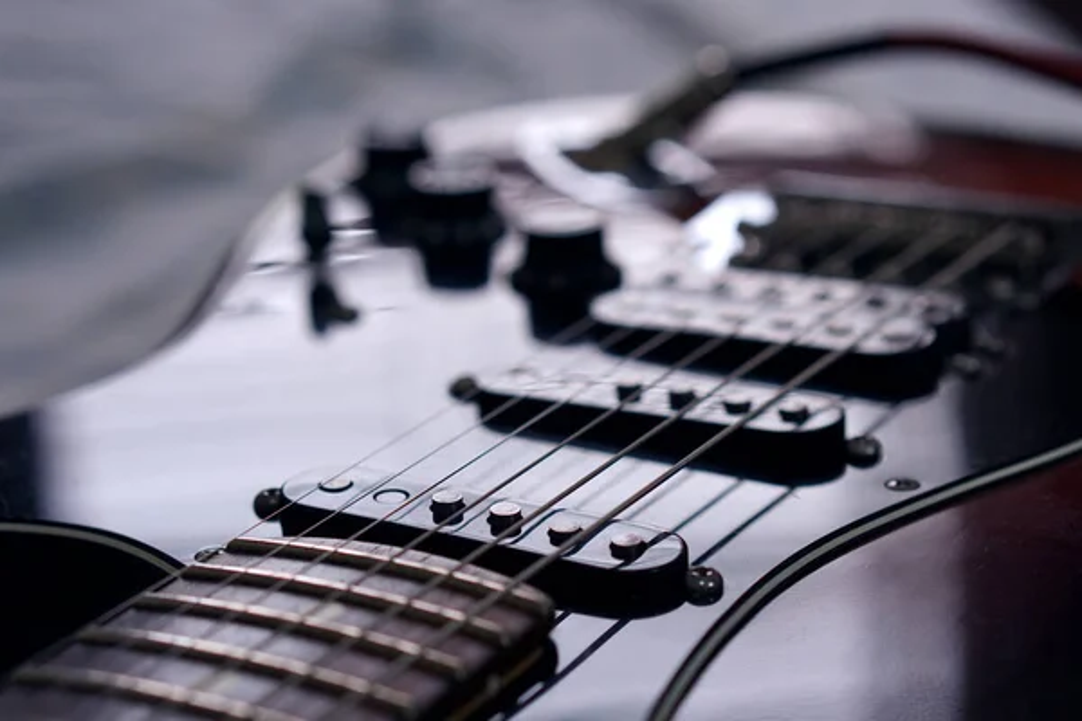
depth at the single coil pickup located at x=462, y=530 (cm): 33.5
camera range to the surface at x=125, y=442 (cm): 39.2
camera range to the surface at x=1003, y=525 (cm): 34.9
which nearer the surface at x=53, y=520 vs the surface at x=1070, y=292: surface at x=53, y=520
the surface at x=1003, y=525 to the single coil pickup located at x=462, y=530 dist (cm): 8.7
